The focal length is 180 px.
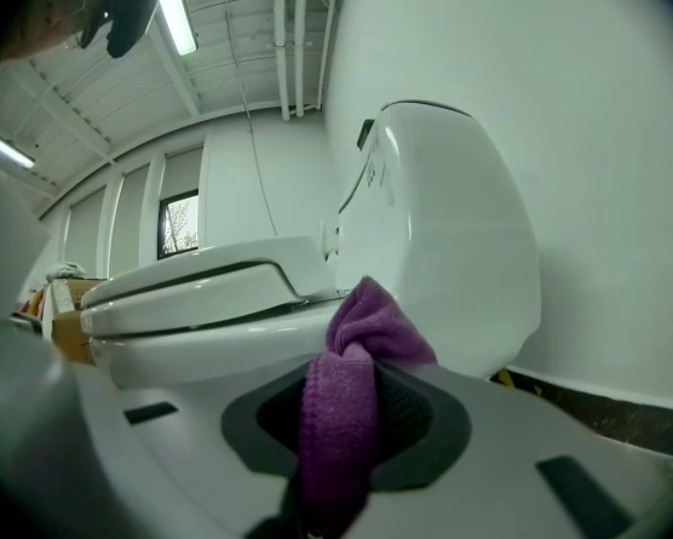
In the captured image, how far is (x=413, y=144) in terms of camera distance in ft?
0.487

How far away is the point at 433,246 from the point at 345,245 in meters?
0.324

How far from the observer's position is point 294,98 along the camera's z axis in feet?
5.808

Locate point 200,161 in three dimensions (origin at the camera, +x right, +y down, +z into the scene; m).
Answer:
(-1.840, -1.414, 1.923)

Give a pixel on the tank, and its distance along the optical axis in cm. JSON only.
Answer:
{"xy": [449, 234], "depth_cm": 13.1}

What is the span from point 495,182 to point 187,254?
12.32 inches

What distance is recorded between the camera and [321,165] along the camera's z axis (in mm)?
1887

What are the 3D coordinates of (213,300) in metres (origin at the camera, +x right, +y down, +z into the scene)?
(-0.097, 0.025, 0.131)

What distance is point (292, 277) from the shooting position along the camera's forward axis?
0.529ft

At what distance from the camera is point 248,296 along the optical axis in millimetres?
141

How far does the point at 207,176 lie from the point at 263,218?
92.7cm

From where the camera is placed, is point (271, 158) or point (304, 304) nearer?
point (304, 304)

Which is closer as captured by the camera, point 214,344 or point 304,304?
point 214,344

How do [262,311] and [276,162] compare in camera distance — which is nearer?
[262,311]

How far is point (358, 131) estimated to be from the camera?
1.021 m

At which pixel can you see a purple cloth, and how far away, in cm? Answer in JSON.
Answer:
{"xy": [370, 319], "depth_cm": 10.1}

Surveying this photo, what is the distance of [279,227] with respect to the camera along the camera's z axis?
1766mm

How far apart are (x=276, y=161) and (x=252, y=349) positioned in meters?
2.232

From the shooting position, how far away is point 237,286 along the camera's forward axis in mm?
140
